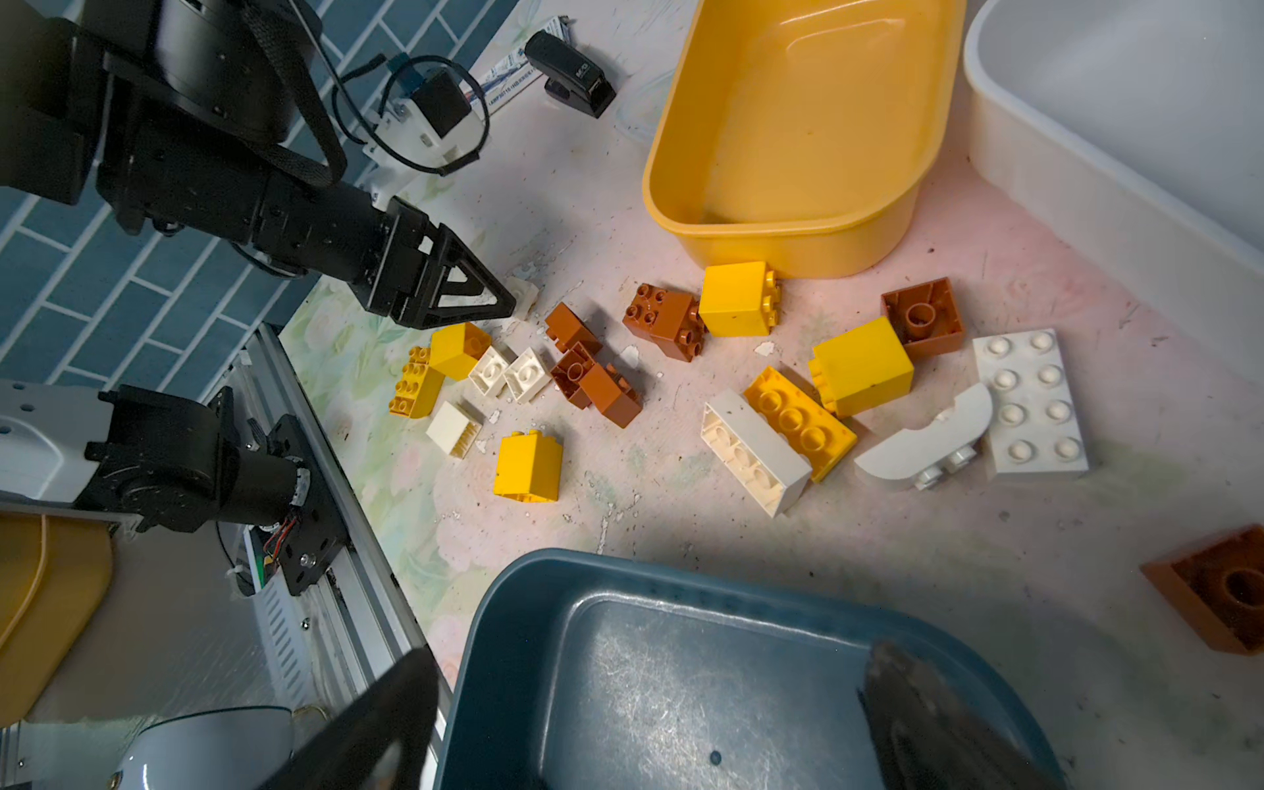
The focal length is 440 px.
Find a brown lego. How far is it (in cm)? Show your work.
Pixel: (919, 308)
Opposite edges: (914, 285), (932, 355)
Span in the image = √((932 − 914)² + (355 − 285)²) = 72 px
Actual span ≈ 3.7 cm
Distance from the camera = focal length × actual span / span in the image = 440 × 3.7 / 72 = 22.6 cm
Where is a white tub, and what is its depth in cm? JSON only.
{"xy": [1116, 124], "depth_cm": 23.4}
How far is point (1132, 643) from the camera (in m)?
0.178
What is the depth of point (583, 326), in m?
0.328
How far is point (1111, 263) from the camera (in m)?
0.204
